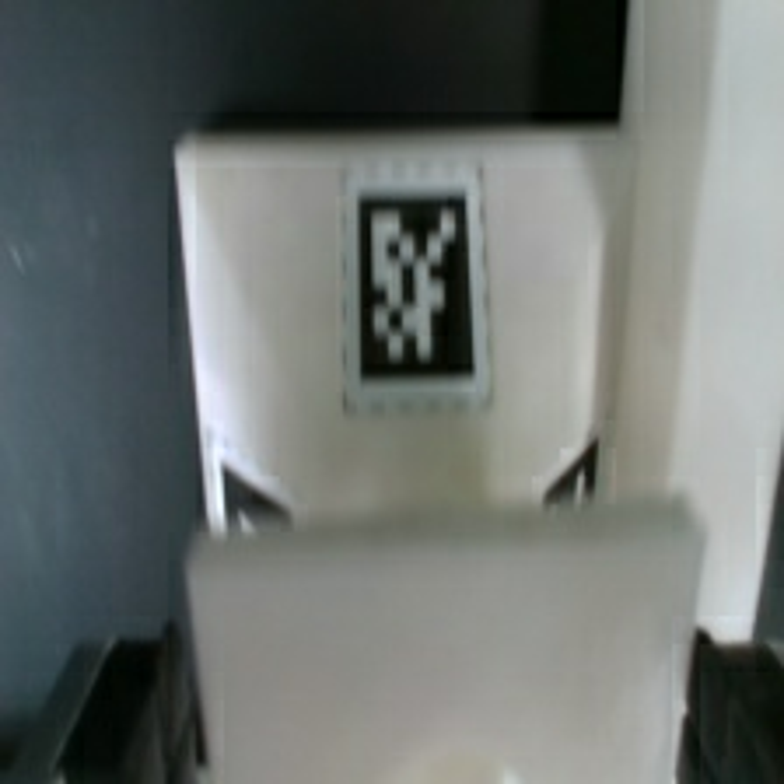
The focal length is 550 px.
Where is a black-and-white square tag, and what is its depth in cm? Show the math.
Pixel: (414, 264)
Opposite edges: (349, 289), (485, 286)
Size in pixels = sqrt((485 - 349)**2 + (289 - 286)**2) = 136 px
Physical size ~ 2.5 cm
Depth = focal length * physical size / size in pixels = 550 * 2.5 / 136 = 10.1 cm
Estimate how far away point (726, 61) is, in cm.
8.1
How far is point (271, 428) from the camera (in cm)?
10.2
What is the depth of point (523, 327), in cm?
10.2
